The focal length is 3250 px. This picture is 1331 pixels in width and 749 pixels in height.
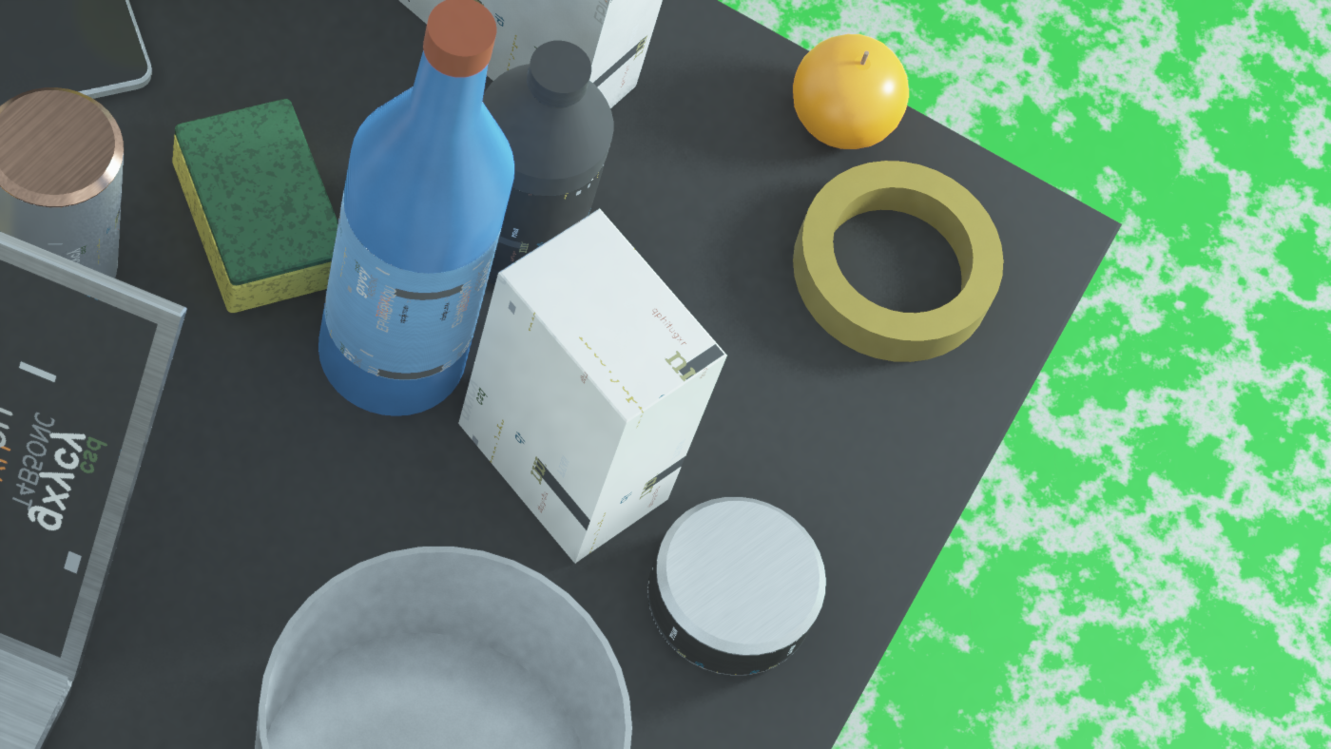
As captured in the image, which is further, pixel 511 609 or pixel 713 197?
pixel 713 197

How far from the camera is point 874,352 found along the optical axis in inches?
67.01

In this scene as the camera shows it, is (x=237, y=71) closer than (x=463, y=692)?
No

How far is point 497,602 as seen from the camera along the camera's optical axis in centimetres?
154.6

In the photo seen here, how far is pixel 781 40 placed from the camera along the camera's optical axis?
178.9 cm

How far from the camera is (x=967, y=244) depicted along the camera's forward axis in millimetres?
1727

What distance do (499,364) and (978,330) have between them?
296 millimetres

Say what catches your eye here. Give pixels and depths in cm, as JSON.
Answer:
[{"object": "box", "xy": [588, 384], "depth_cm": 149.3}]

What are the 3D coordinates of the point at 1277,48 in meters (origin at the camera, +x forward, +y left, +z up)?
(2.665, -0.502, 0.267)

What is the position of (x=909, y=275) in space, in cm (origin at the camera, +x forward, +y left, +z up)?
(173.4, -13.0, 5.3)

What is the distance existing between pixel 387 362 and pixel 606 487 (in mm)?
131

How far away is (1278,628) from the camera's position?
241.8 centimetres

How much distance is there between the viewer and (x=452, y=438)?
1642 millimetres

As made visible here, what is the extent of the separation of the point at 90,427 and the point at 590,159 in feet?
0.948

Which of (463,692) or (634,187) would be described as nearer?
(463,692)

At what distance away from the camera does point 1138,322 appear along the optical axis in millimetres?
2520

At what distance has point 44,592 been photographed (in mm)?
1514

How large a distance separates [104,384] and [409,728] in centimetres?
23.8
